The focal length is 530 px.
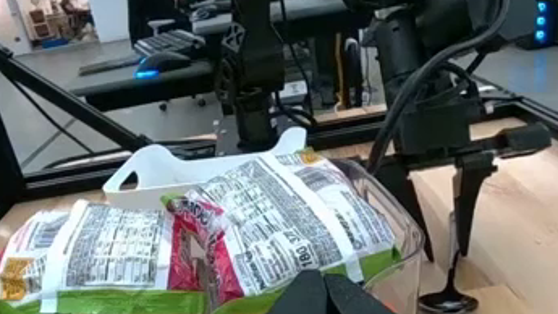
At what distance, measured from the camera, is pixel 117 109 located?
1208 mm

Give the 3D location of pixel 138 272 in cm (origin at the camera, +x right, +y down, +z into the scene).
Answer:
(-7.2, 5.9, 26.4)

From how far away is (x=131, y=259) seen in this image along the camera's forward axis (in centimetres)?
27.0

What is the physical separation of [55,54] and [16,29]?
1.441ft

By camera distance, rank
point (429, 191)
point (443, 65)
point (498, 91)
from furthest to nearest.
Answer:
point (498, 91)
point (429, 191)
point (443, 65)

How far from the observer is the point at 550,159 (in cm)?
60.5

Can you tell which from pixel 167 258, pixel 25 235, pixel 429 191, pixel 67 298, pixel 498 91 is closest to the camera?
pixel 67 298

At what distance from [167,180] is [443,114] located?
12.93 inches

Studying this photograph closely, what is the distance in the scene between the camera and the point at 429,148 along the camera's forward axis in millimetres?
388

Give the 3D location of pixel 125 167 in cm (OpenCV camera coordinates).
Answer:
(-17.4, 1.3, 59.5)

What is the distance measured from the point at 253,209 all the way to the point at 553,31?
544.4cm

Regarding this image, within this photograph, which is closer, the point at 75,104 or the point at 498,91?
the point at 75,104

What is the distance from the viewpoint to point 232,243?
0.907 ft

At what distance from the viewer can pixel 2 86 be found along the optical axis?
230.5 centimetres

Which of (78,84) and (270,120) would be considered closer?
(270,120)

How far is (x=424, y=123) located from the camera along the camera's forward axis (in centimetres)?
38.3

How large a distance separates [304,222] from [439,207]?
287 millimetres

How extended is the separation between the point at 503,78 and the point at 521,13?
14.506 feet

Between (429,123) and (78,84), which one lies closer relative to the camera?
(429,123)

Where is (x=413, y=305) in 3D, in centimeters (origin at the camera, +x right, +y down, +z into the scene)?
(8.0, 8.9, 30.8)

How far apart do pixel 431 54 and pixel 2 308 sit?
13.13 inches

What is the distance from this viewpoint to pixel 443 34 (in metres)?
0.39

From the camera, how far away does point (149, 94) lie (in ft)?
3.98
